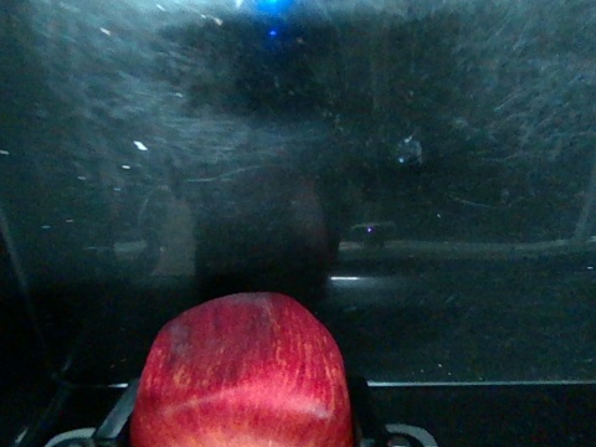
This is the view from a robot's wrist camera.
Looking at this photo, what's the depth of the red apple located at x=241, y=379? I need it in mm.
126 millimeters
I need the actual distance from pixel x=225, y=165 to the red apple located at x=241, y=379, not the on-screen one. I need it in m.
0.075 meters
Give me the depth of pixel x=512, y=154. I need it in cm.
16.7 centimeters
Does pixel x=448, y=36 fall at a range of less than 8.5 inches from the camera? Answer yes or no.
Yes
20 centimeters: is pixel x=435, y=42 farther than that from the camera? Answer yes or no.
No
